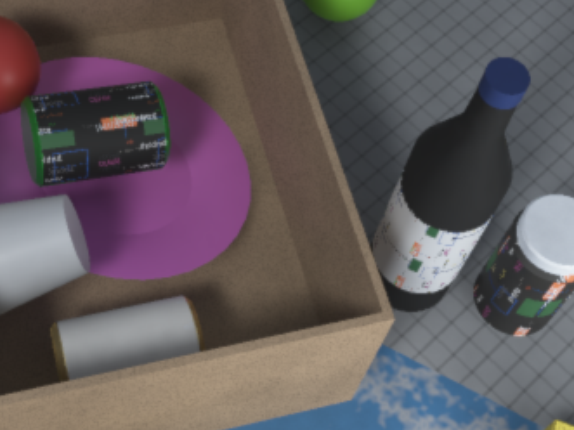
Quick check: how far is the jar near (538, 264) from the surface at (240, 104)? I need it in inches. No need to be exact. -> ~13 in.
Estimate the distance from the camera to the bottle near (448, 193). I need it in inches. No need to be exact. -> ~34 in.
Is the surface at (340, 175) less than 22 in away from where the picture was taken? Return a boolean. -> False
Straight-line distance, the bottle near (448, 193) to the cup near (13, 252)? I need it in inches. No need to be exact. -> ~12 in.
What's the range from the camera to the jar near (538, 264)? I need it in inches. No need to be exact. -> ~36 in.
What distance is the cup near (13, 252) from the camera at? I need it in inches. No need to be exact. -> ~34 in.
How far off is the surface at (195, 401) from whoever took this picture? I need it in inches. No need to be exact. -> ~34 in.
